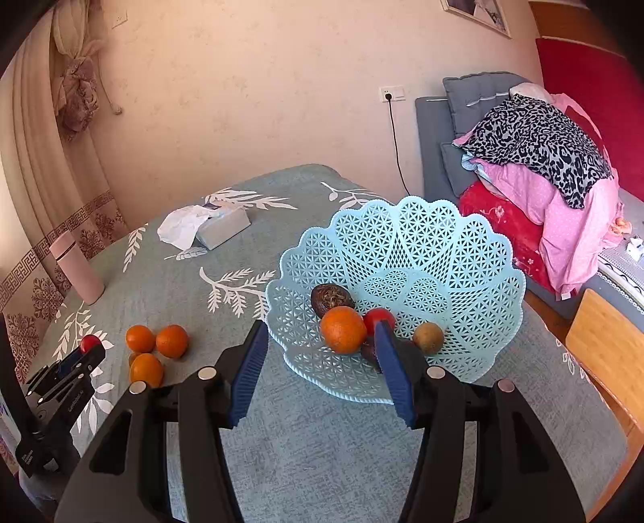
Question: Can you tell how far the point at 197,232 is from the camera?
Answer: Around 371 millimeters.

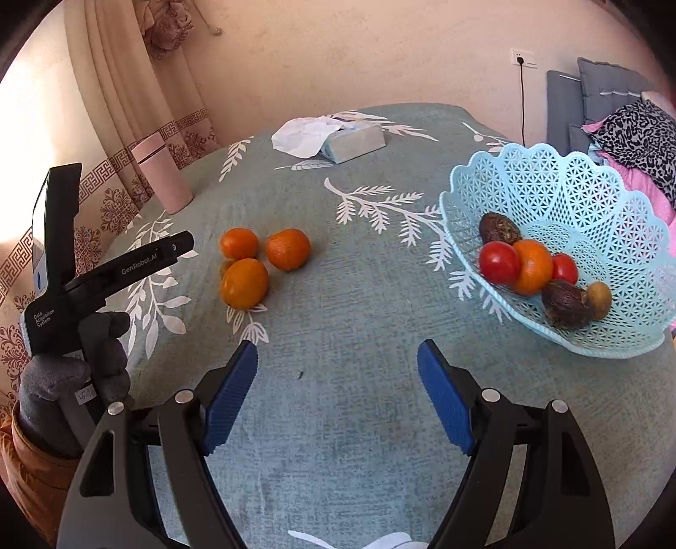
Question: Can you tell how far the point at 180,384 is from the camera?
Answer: Around 169 millimeters.

